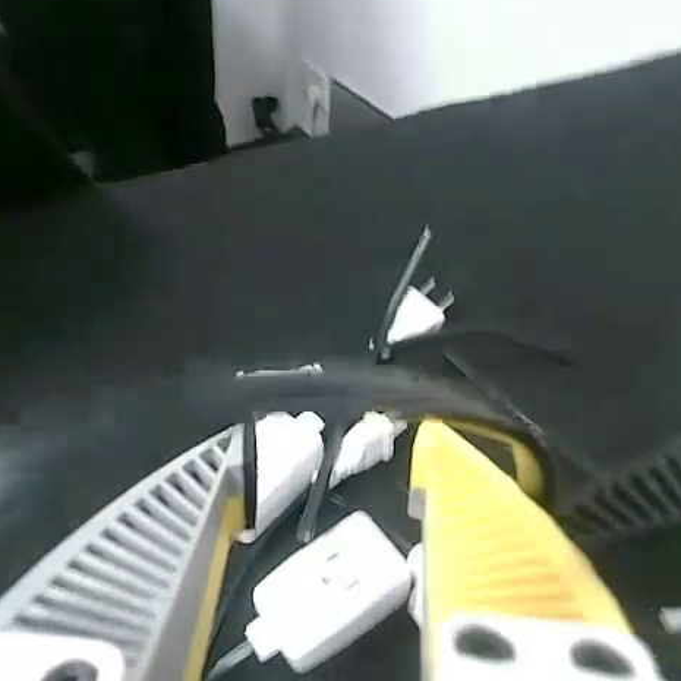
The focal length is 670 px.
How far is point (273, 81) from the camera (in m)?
1.751
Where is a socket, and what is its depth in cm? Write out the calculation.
Pixel: (328, 586)
Edges: (252, 649), (394, 546)
Apparent size = √((394 − 252)² + (649 − 546)²) = 175 px
Real size ≈ 5.8 cm
Distance = focal length × real size ÷ apparent size = 670 × 5.8 ÷ 175 = 22.2 cm
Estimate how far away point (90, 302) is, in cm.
36.6
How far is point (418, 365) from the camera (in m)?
0.321
